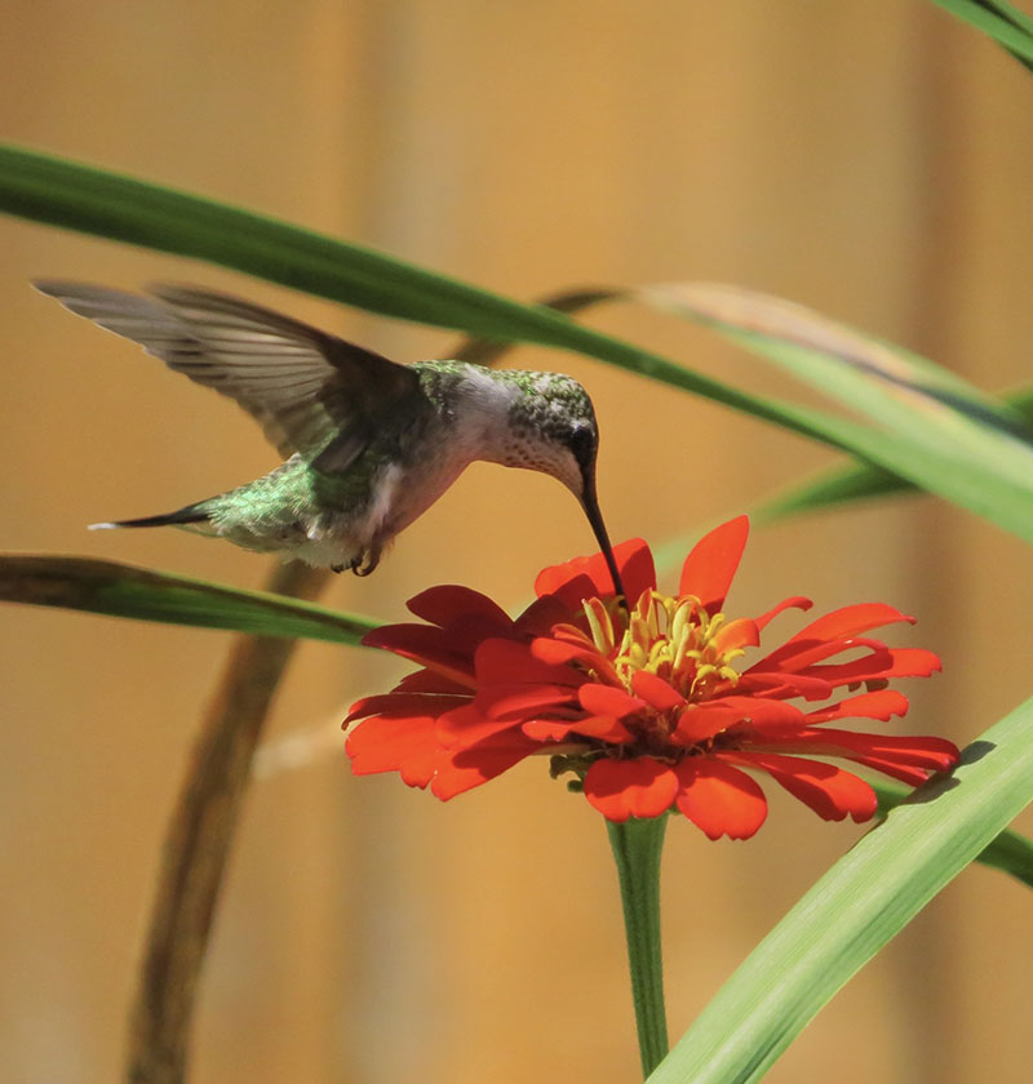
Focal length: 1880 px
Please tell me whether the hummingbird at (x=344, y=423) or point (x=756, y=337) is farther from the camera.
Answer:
Point (x=756, y=337) is deeper.
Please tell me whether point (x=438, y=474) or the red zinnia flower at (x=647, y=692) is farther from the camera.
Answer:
Point (x=438, y=474) is deeper.
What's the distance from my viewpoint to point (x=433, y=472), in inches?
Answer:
That's 10.8 inches.
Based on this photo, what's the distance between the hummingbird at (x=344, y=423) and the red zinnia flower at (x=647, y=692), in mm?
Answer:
Somewhere around 81 millimeters.
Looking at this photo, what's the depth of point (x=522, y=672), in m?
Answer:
Estimated at 0.219 meters.
